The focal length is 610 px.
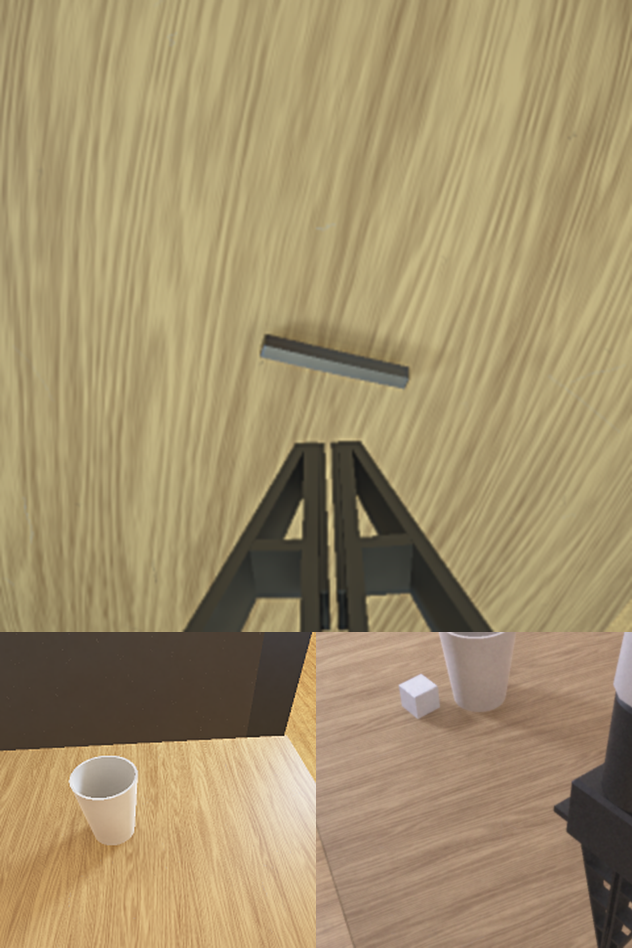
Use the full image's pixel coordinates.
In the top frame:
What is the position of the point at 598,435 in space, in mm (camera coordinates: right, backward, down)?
(83, -165, 37)

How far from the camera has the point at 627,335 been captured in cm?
15.0

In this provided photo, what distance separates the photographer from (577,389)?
156 mm

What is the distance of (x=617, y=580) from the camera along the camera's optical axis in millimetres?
203

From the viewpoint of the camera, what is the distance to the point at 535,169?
12.7 centimetres

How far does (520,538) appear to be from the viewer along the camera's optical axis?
7.19 inches

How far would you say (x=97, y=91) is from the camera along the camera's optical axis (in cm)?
11.3

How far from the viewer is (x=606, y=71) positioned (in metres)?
0.117

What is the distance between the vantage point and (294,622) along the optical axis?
0.635 feet

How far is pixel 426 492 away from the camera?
0.551 feet
